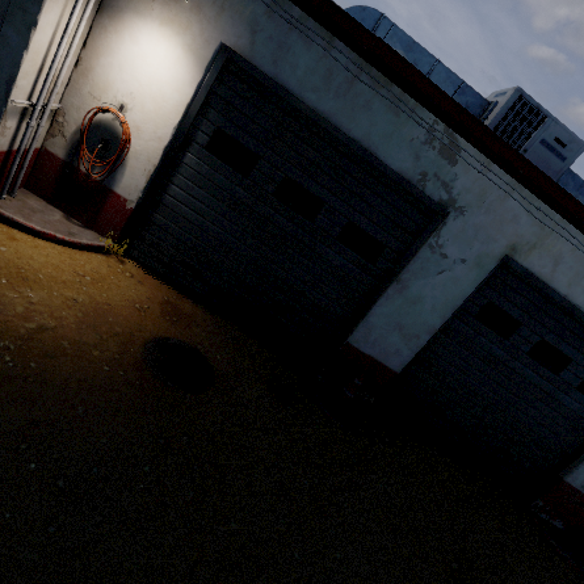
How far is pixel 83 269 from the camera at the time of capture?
546cm

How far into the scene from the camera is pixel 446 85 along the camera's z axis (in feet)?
20.3

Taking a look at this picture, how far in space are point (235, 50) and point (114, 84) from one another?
159 cm

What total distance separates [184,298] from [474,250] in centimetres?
428

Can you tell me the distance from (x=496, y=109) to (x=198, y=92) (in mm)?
4232

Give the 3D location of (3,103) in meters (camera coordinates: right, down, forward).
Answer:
(-3.11, -2.04, 4.70)

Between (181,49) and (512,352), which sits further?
(512,352)

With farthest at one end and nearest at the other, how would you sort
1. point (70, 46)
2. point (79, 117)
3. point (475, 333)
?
point (475, 333), point (79, 117), point (70, 46)

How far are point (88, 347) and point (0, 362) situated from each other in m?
0.84

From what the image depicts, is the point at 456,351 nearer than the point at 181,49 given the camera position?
No

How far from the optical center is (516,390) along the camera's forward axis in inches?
263

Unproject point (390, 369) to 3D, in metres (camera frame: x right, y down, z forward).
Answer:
(1.56, 1.22, 6.53)

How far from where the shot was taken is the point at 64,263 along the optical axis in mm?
5331

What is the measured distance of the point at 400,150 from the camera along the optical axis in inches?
212

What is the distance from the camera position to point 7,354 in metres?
3.83

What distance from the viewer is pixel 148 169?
5.72 m

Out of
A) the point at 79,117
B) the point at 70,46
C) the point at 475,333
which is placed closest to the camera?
the point at 70,46

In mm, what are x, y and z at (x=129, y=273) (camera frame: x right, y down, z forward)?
(-2295, -257, 6061)

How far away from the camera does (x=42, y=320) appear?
435cm

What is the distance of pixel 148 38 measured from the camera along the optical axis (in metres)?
5.17

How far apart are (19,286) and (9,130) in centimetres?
190

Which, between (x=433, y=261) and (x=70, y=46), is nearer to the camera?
(x=70, y=46)

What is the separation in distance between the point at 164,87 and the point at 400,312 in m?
4.39
